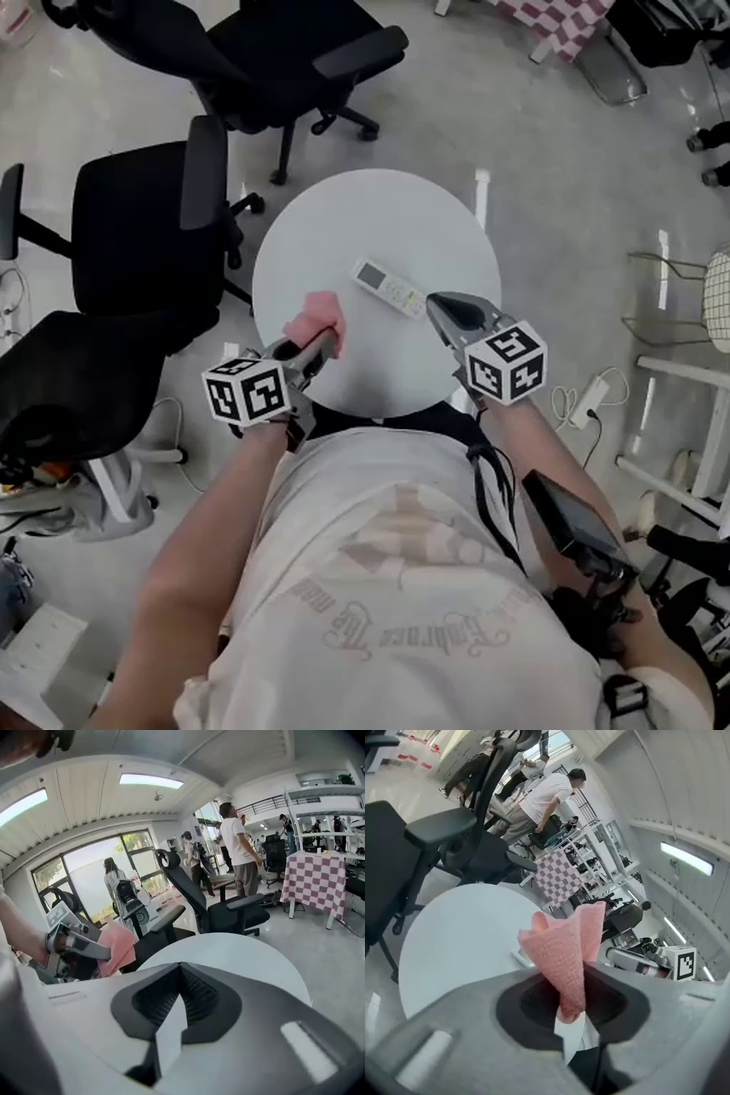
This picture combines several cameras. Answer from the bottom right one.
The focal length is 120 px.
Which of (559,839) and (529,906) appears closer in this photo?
(529,906)

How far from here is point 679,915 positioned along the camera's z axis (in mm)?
2388

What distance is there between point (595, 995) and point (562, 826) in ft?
10.845

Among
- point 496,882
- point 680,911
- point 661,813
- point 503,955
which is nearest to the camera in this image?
point 503,955

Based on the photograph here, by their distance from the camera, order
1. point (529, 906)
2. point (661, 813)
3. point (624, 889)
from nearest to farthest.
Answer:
point (529, 906) → point (661, 813) → point (624, 889)

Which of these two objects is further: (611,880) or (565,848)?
(611,880)

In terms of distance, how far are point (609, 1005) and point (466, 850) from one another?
0.709 meters

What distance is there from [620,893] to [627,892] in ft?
0.944

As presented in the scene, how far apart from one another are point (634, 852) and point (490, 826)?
3.974 meters

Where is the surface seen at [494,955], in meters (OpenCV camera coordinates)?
(-0.111, 0.088, 0.236)

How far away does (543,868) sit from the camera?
1.557 metres

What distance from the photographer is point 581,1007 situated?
79 mm

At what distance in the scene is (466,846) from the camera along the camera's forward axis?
18.86 inches

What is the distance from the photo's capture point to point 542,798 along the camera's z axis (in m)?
0.966

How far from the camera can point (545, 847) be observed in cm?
262.4

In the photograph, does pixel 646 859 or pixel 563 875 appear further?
pixel 646 859

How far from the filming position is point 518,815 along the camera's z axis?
1117 mm

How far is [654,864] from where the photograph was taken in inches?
99.39

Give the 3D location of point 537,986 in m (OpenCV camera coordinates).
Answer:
(-0.008, 0.048, 0.071)

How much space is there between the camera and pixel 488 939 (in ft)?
0.798

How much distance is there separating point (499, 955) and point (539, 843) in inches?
109.69

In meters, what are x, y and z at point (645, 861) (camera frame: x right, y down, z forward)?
(3.118, -1.693, 2.822)

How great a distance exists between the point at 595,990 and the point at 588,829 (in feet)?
9.896
